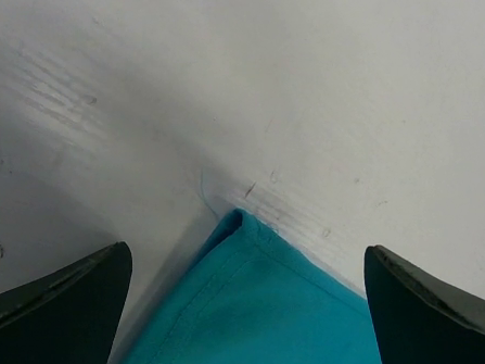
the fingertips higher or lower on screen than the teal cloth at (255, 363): Higher.
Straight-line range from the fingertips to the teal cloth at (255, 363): 8cm.
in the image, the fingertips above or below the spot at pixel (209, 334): Above.
